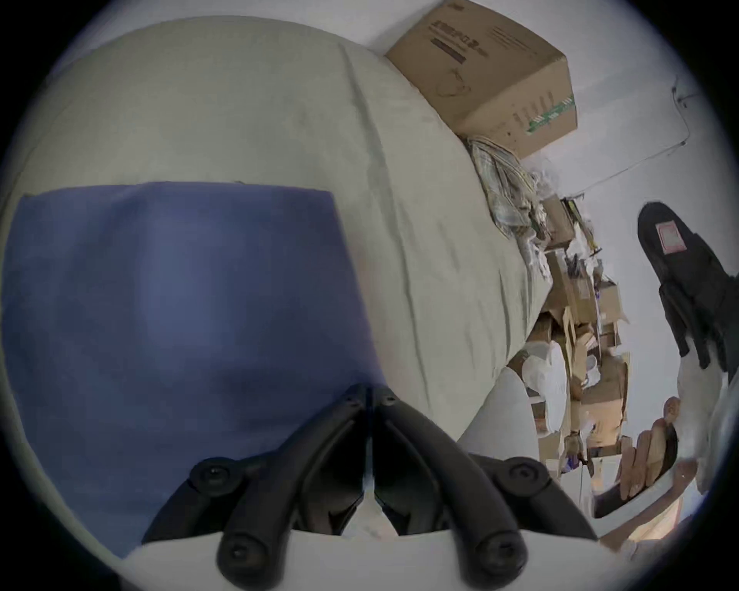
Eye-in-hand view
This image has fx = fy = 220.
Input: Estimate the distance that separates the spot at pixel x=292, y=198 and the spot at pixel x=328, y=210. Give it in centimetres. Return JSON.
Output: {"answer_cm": 2.9}
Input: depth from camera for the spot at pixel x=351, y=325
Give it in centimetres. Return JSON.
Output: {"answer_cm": 14.1}
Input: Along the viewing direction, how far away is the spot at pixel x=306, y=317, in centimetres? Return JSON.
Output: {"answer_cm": 12.4}
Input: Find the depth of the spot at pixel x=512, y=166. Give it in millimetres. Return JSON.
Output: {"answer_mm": 462}
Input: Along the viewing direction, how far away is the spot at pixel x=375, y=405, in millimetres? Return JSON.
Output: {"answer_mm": 87}
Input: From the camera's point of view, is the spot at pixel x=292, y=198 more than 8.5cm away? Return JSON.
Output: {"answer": true}
